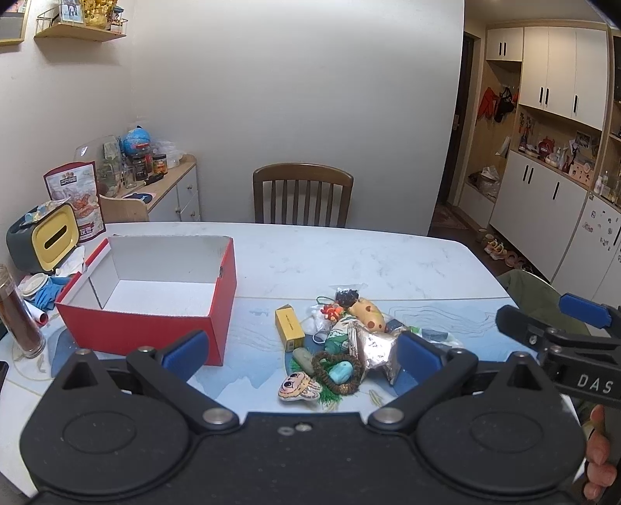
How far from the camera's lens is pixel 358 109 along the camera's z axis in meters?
1.191

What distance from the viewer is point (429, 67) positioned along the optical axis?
1.060 metres

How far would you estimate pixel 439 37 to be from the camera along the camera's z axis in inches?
37.87

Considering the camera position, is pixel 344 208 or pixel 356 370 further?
pixel 344 208

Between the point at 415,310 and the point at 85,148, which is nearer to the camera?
the point at 415,310

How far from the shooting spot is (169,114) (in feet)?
3.700

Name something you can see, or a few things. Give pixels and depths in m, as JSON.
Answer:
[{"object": "counter", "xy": [349, 253], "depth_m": 0.701}, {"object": "yellow carton", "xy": [289, 328], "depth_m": 0.446}, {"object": "open red box", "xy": [155, 295], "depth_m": 0.521}, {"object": "flat charm", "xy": [297, 385], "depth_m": 0.362}, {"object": "spotted toy", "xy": [367, 311], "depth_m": 0.471}, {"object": "foil packet", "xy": [375, 346], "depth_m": 0.402}]

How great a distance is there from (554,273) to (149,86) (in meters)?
2.843

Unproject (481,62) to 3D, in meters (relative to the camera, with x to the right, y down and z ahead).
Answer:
(1.848, -2.122, 2.047)

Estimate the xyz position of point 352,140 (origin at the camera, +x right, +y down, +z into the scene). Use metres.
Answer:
(0.229, -0.592, 1.278)

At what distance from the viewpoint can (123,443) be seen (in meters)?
0.044

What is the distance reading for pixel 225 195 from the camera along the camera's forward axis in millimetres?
1389

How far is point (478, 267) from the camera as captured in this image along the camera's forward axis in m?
0.693

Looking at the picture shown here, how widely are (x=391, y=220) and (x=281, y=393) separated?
133.6 centimetres

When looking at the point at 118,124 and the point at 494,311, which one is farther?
the point at 118,124

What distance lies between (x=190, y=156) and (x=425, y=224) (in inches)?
51.28

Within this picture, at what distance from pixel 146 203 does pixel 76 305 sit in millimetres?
533

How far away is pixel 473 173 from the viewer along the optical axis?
104.96 inches
